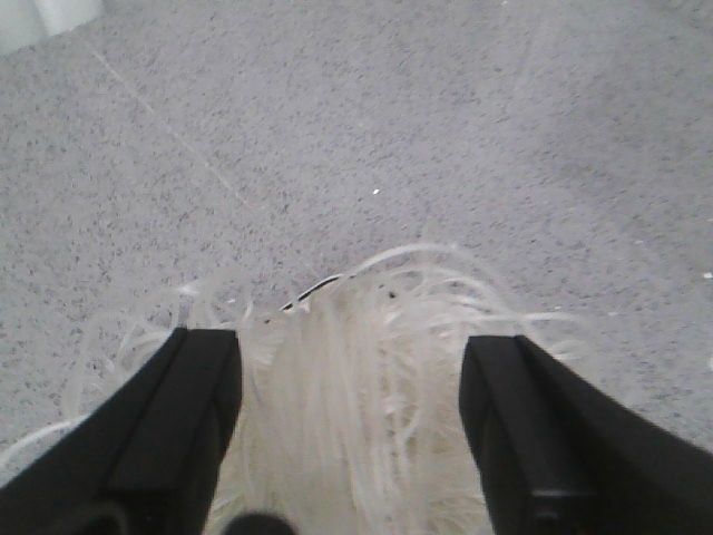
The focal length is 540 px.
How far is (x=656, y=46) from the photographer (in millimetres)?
412

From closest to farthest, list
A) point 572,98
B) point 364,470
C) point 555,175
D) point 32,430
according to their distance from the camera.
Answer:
point 364,470 → point 32,430 → point 555,175 → point 572,98

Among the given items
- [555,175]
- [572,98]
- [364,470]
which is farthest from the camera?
[572,98]

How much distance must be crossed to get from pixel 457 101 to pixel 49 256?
0.831 feet

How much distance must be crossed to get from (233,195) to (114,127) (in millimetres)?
88

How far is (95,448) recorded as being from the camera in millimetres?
74

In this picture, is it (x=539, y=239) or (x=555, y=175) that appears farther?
(x=555, y=175)

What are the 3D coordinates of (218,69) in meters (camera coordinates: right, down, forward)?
(-0.090, -0.113, 0.359)

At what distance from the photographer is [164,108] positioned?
1.094 feet

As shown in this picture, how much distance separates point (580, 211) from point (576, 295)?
0.058 m

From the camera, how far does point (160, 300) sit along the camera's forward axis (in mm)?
257

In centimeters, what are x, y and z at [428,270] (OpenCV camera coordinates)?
(3.6, 1.4, 27.9)

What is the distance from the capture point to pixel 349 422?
0.635ft

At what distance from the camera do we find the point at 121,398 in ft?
0.280

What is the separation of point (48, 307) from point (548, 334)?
0.764 ft

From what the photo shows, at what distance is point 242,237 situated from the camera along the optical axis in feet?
0.922

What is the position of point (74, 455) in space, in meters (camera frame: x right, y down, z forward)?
(-0.037, 0.028, 0.073)

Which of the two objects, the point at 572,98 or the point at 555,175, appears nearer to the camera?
the point at 555,175

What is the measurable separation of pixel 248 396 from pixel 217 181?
142 millimetres

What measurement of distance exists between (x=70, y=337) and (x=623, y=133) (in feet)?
1.098

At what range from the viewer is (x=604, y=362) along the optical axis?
256 millimetres

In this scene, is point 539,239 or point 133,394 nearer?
point 133,394

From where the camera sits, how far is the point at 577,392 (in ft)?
0.280
